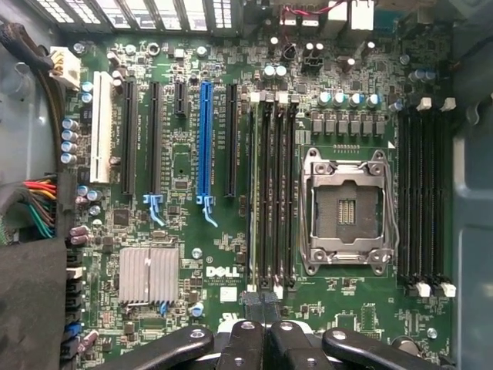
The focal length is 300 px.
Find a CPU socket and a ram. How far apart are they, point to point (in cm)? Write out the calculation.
CPU socket: pixel (347, 208), depth ≈ 25.2 cm
Ram: pixel (253, 193), depth ≈ 24.4 cm
Difference across the image ≈ 8.0 cm
Depth difference = 25.2 - 24.4 = 0.8 cm
Total distance = √(difference across the image² + depth difference²) = √(8.0² + 0.8²) = 8.0 cm
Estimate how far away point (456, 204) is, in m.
0.252
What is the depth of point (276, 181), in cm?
24.9
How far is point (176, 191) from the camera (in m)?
0.249
